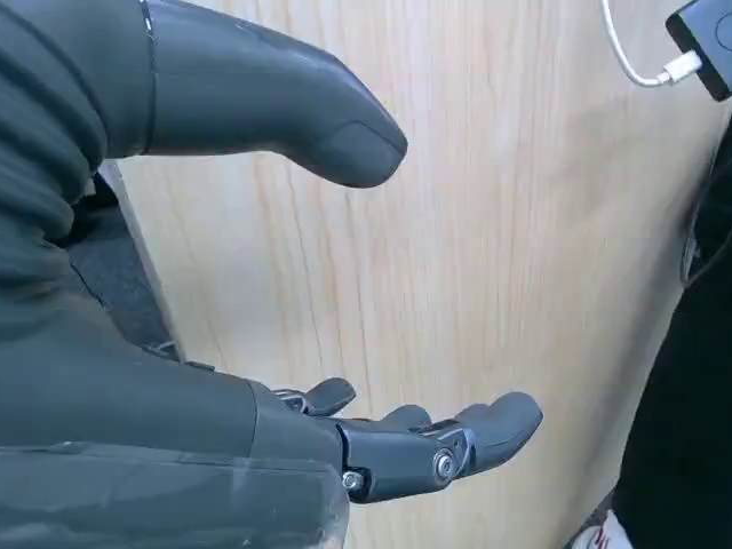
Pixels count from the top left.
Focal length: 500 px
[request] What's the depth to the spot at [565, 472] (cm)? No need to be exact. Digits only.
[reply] 58
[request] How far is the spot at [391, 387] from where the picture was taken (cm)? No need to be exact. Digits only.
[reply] 30
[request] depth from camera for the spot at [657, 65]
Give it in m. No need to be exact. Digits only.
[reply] 0.38
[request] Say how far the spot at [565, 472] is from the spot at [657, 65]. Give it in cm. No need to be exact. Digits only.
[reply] 46
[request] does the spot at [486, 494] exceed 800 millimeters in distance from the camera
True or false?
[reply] False.
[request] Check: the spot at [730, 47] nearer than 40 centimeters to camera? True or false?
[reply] True.
